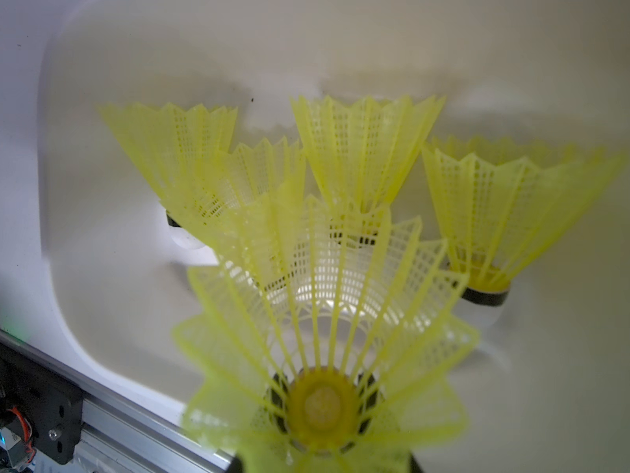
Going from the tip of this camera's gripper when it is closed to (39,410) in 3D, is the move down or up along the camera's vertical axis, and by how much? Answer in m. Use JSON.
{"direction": "down", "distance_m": 0.095}

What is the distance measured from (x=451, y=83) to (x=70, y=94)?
0.171 m

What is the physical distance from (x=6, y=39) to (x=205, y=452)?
1.125 feet

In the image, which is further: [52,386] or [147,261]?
[52,386]

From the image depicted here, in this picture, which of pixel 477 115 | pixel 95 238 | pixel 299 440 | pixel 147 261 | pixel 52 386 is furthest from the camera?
pixel 52 386

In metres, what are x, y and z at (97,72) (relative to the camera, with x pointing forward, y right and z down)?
(0.121, -0.099, -0.070)

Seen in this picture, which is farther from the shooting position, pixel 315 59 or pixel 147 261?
pixel 147 261

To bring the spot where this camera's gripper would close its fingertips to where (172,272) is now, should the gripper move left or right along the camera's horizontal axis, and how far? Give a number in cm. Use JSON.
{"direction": "left", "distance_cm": 9.9}

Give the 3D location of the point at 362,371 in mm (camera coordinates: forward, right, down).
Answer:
(138, 25, 65)

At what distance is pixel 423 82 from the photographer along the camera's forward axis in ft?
0.410

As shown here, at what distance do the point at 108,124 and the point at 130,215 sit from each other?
0.049 meters

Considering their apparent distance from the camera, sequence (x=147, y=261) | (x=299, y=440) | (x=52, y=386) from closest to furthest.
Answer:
(x=299, y=440)
(x=147, y=261)
(x=52, y=386)

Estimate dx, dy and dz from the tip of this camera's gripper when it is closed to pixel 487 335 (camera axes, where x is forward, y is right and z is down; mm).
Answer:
(41, 88, -2)

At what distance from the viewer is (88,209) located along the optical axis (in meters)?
0.138

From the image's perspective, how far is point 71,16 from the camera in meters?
0.108

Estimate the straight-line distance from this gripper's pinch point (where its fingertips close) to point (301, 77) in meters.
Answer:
0.137

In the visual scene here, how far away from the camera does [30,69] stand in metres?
0.209

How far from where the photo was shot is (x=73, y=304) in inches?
5.42

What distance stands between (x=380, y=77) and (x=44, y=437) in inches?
15.20

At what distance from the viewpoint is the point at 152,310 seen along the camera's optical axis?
163 mm

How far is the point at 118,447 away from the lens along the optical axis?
0.775 ft

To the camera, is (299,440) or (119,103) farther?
(119,103)

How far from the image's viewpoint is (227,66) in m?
0.151

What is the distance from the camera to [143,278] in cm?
16.7

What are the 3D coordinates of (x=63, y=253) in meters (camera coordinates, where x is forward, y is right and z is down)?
(0.134, -0.126, 0.008)

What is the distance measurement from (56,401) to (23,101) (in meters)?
0.236

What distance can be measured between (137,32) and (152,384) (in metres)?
0.159
